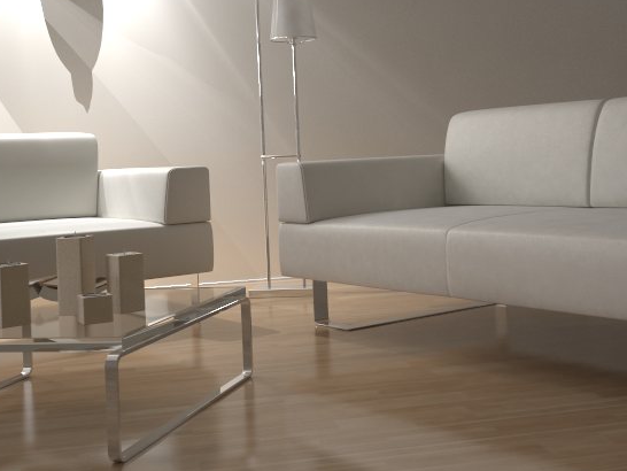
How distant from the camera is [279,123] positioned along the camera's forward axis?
4.95 meters

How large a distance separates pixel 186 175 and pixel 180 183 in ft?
0.12

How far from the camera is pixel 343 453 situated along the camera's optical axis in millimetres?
2089

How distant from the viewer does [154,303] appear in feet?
8.45

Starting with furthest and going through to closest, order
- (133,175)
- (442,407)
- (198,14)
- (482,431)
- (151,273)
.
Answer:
1. (198,14)
2. (133,175)
3. (151,273)
4. (442,407)
5. (482,431)

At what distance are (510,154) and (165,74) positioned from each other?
2.06 meters

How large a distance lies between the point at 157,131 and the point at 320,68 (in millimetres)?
852

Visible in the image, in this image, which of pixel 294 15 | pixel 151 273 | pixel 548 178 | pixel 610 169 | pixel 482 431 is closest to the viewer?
pixel 482 431

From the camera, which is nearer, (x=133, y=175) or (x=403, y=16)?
(x=133, y=175)

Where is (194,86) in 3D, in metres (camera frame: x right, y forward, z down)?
(-0.57, 4.87, -0.72)

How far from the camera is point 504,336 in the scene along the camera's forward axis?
10.5ft

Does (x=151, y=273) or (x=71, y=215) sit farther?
(x=71, y=215)

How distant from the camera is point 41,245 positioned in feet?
11.3

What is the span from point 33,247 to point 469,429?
1.79 metres

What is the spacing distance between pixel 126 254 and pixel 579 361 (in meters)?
1.26

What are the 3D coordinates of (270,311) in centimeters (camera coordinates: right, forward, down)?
(-16, 399, 29)

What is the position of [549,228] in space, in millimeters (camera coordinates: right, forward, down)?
(601, 2539, -19)

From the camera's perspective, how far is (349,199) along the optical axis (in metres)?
3.46

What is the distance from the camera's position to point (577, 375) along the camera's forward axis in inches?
103

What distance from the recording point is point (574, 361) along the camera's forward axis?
9.14 ft

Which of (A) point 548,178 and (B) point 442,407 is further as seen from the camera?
(A) point 548,178

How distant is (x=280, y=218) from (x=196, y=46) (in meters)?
1.67

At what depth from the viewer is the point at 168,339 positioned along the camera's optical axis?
3.52 metres
